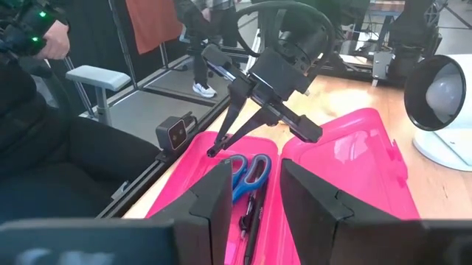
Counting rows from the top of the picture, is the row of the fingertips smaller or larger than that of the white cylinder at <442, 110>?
Larger.

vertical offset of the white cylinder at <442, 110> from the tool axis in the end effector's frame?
Down 36 mm.

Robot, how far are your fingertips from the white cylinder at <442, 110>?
380 mm.

